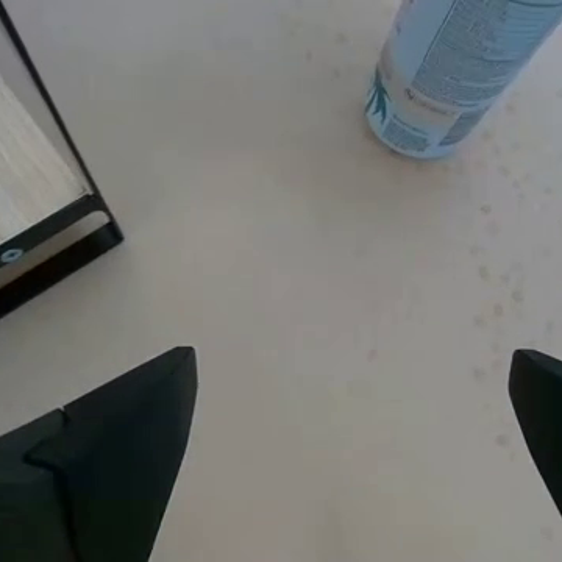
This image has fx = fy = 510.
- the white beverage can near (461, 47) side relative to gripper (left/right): Right
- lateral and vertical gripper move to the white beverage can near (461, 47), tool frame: Right: 0.043 m / up: 0.071 m
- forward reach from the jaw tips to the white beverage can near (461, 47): 0.101 m
